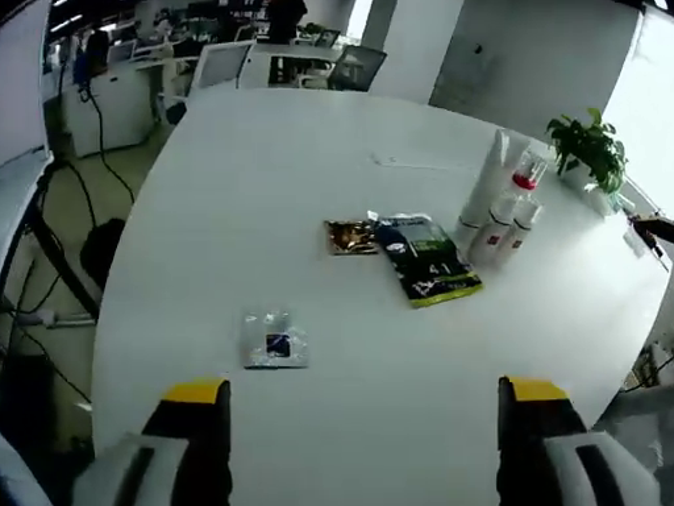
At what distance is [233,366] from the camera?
0.744ft

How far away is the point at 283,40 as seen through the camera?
10.688 ft

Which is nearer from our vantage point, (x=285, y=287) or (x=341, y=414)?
(x=341, y=414)

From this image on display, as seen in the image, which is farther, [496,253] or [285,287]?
[496,253]

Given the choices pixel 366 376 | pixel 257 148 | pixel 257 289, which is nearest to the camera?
pixel 366 376

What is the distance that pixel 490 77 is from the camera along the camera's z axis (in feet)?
7.802

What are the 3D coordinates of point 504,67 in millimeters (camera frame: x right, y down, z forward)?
(1795, -2093, 2155)

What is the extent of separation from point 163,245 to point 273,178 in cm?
21.1

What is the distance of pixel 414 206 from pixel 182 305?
372 mm

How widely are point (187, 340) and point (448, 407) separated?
10.21 inches

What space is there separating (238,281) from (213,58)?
152.7 cm

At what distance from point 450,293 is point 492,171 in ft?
0.555

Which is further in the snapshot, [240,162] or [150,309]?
[240,162]

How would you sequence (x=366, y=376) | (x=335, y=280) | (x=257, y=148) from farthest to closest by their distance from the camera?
(x=257, y=148) → (x=335, y=280) → (x=366, y=376)

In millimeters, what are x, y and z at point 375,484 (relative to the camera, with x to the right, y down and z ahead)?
(25, 188, 167)

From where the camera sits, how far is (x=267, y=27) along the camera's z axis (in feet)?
10.764

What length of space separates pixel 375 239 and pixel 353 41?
565.4cm

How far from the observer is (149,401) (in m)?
0.184

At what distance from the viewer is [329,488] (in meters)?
0.162

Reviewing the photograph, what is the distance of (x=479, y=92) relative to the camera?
258.5 cm

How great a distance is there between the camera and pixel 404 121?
789mm

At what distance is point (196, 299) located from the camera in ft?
0.881

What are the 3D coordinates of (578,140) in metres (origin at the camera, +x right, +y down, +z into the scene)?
(0.883, -0.432, 0.674)
